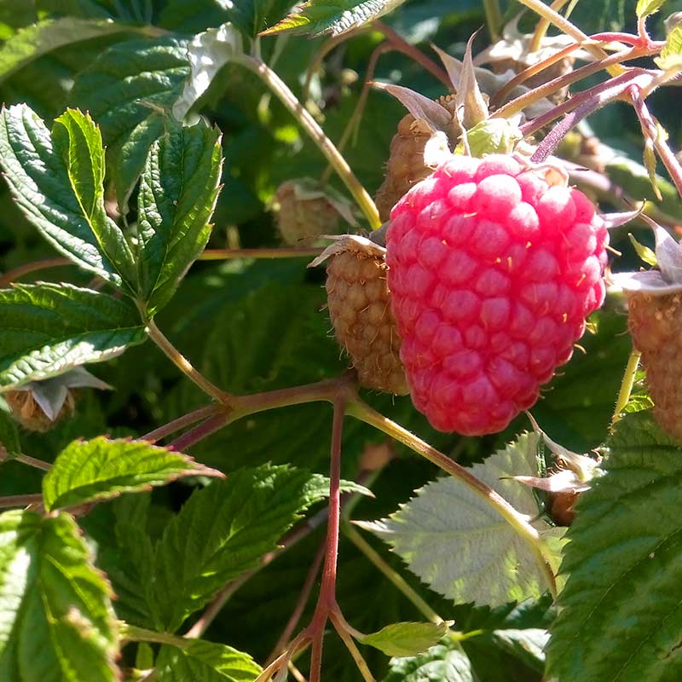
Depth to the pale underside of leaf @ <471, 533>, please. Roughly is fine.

6 inches

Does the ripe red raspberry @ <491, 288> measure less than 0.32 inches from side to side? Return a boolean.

False

